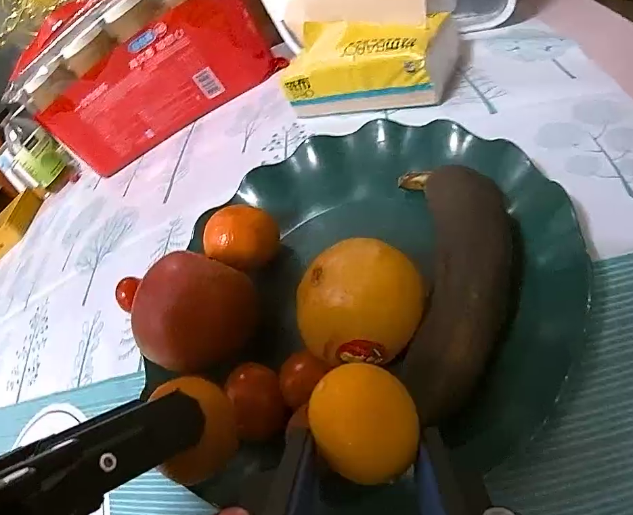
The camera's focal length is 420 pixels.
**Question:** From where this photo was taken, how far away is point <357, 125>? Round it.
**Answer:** ~13 inches

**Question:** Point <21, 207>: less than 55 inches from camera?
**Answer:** Yes

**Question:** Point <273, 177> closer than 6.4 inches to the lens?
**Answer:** No

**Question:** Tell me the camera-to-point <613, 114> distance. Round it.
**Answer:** ~9 inches

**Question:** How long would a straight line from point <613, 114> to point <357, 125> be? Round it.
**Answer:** ~8 inches

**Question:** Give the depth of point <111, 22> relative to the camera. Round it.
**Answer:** ~15 inches

